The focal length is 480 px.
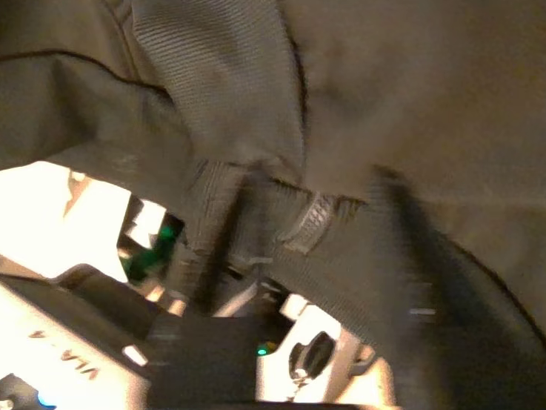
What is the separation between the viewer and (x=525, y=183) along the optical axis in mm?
146

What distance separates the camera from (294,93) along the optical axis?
17.4 centimetres

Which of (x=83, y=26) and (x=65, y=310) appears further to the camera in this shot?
(x=65, y=310)

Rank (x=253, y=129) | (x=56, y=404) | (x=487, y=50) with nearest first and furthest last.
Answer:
(x=487, y=50), (x=253, y=129), (x=56, y=404)

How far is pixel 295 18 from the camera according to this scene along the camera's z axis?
15.7 centimetres

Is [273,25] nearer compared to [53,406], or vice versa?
[273,25]

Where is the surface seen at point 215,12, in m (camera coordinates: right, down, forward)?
(-0.021, -0.070, 0.172)

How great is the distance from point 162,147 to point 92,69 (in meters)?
0.052

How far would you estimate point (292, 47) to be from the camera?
16.5 cm

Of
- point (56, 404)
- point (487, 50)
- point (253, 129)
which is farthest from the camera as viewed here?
point (56, 404)

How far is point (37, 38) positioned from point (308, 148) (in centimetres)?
14.6

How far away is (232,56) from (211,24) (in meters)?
0.014

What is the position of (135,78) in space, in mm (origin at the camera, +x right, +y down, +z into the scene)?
(-66, -61, 225)

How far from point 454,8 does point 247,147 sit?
0.102 meters

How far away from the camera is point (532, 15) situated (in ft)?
0.412

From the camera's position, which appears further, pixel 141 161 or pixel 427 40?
pixel 141 161

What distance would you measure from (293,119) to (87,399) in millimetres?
270

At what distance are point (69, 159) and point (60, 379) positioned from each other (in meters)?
0.165

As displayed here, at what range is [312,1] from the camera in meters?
0.150

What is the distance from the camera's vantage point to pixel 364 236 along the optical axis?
0.222m

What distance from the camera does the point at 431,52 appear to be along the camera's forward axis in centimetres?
14.1

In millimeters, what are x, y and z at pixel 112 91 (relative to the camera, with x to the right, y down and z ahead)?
(-80, -56, 234)

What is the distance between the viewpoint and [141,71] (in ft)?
0.720
